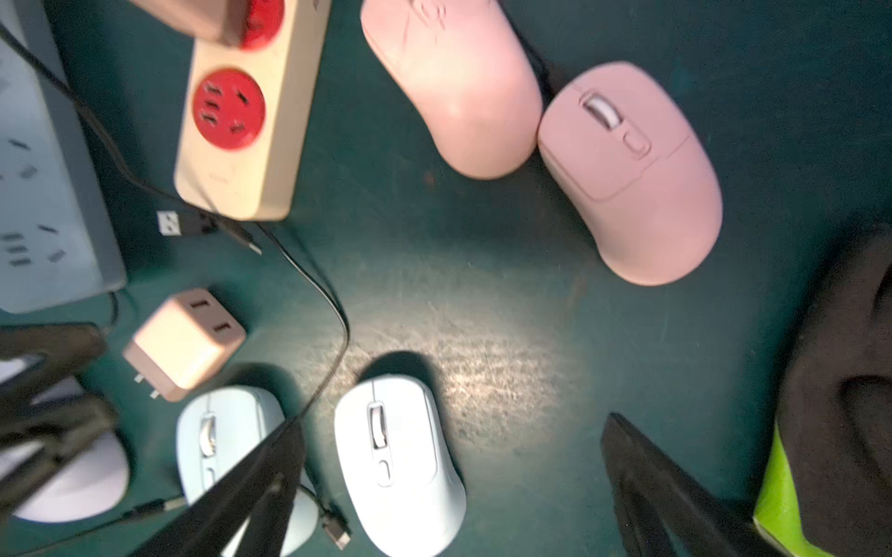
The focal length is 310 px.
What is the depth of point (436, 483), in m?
0.17
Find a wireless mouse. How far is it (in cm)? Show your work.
Position in the image: (624, 155)
Endpoints: (577, 77), (693, 269)
Size in pixels = sqrt((693 - 577)^2 + (269 - 77)^2) = 224 px
Physical size ≈ 10.3 cm
Distance = focal length * physical size / size in pixels = 310 * 10.3 / 224 = 14.3 cm
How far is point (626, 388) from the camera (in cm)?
18.7
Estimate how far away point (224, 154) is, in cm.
16.1
